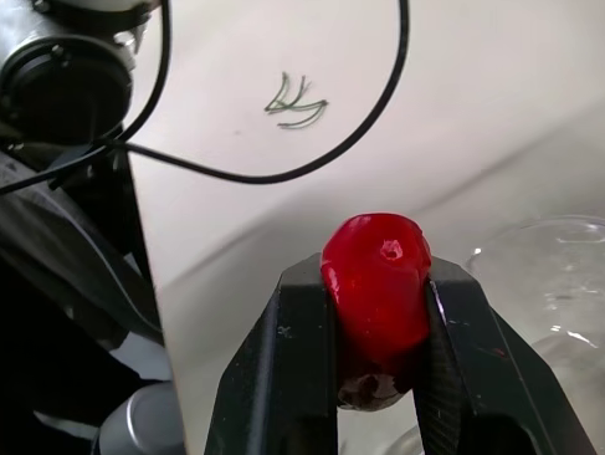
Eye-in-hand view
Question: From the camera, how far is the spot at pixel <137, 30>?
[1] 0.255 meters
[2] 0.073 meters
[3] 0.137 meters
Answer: [1] 0.255 meters

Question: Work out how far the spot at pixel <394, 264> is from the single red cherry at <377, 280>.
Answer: 0.004 meters

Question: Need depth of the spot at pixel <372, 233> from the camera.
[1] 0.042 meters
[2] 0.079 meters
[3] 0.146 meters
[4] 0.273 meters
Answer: [2] 0.079 meters

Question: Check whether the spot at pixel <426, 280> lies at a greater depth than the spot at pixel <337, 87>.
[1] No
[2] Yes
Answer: [1] No

